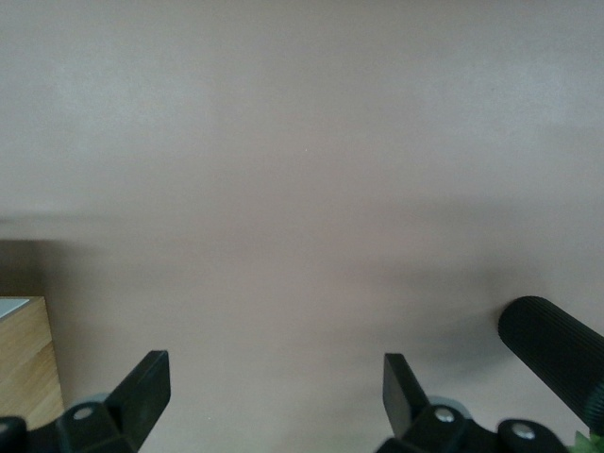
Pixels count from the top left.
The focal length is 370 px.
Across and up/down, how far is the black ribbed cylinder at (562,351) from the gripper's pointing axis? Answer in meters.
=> 0.334 right, 0.126 down
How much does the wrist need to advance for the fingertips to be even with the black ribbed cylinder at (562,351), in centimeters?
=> 26.9
